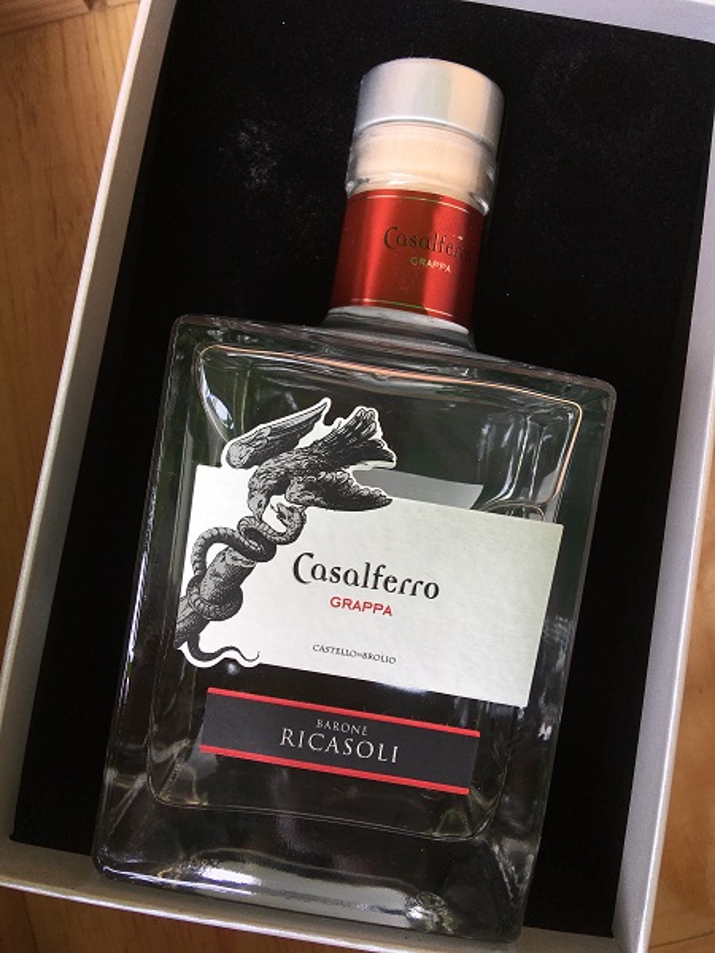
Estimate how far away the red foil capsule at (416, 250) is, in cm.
20.1
